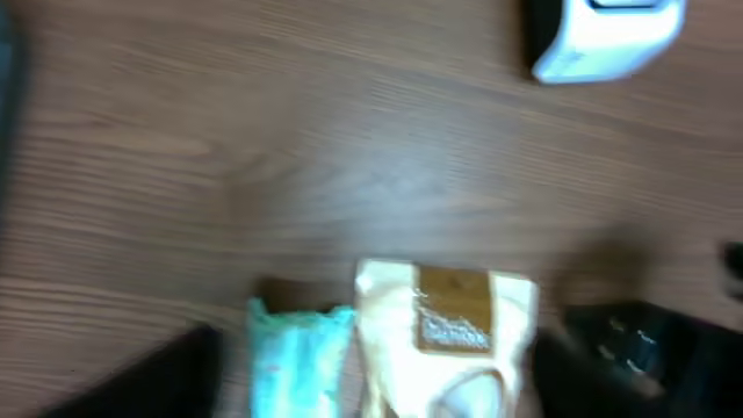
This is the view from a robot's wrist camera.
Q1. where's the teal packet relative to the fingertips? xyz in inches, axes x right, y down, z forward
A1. -2.0, 2.3, 6.8

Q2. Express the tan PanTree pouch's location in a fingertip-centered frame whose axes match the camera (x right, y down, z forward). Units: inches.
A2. 2.3, 2.0, 7.6

